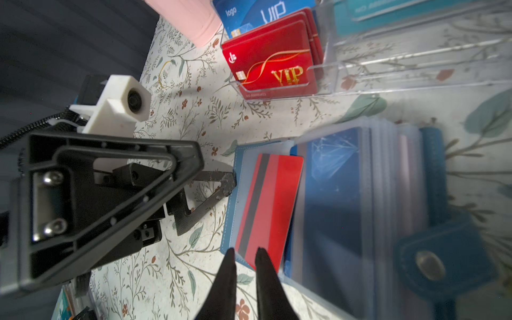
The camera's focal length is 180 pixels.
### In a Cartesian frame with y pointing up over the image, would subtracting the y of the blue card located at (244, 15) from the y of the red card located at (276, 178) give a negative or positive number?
Negative.

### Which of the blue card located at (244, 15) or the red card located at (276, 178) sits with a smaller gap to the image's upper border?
The blue card.

